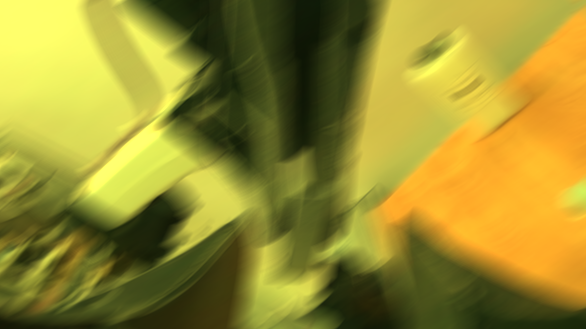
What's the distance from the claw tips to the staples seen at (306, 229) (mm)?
About 32 millimetres
